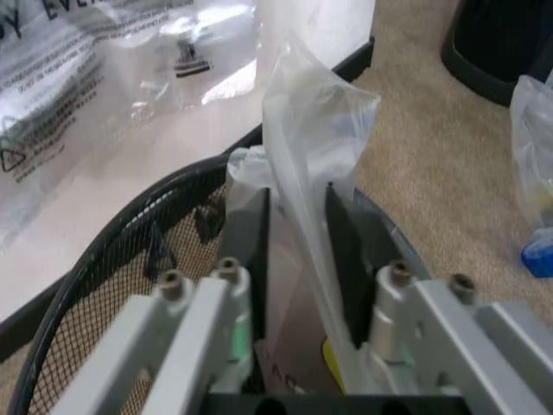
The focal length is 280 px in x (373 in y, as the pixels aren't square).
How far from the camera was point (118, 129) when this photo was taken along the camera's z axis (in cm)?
31.5

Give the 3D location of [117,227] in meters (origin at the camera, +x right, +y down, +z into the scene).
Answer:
(-0.111, 0.010, 0.197)

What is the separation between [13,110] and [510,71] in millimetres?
740

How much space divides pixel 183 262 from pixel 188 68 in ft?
0.829

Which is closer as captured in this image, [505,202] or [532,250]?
[532,250]

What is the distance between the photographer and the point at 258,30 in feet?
1.018

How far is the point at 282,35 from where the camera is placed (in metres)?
0.457

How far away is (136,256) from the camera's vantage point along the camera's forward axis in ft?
1.562

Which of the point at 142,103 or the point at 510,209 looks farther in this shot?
the point at 510,209

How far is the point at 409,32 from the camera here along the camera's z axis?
2.376 ft

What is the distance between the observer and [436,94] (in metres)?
0.616

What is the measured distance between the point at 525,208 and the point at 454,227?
0.316ft

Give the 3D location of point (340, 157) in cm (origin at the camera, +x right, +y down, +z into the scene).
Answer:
(3.5, -2.0, 14.9)

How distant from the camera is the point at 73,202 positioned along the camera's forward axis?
0.368 meters

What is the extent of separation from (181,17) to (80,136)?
0.138m

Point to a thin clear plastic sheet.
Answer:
[301, 130]

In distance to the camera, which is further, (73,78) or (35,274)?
(35,274)

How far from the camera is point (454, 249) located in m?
0.453
